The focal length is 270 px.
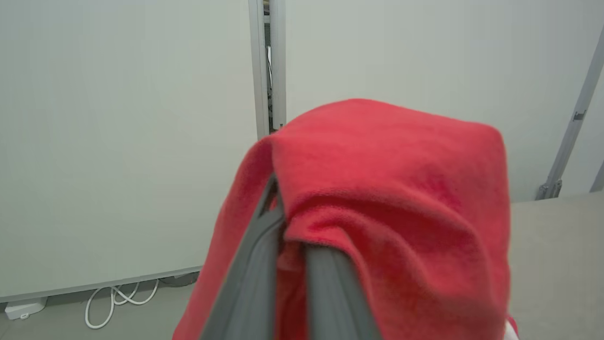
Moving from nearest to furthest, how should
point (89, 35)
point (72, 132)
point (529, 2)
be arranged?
1. point (89, 35)
2. point (72, 132)
3. point (529, 2)

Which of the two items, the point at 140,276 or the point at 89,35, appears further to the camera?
the point at 140,276

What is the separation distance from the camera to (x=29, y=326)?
68.4 cm

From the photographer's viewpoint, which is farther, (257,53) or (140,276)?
(140,276)

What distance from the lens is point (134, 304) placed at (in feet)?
2.526

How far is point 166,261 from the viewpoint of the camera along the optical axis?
0.768 metres

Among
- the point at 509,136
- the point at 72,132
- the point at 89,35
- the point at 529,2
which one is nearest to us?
the point at 89,35

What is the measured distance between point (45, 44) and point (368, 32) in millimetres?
689

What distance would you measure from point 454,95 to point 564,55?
40.8 centimetres

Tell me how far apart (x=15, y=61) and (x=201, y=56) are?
1.198 ft

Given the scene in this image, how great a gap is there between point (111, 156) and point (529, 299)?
0.834m

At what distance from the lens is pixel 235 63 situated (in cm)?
59.4

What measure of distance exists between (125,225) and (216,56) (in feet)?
1.654

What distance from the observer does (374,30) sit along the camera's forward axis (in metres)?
0.631

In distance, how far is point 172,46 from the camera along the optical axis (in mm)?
545

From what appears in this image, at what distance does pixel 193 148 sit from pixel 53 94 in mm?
304

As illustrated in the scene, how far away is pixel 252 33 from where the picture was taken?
1.895 ft

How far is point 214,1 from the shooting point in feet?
1.741

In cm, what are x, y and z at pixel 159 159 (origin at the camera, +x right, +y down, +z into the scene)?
(-35.3, -2.7, 63.8)

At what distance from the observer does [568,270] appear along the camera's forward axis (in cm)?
41.4

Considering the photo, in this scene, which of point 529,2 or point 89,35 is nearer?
point 89,35

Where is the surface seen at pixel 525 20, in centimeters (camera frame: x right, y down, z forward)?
(62.3, -41.6, 71.5)

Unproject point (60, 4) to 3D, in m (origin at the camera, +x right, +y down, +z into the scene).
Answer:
(-0.462, -0.318, 0.461)
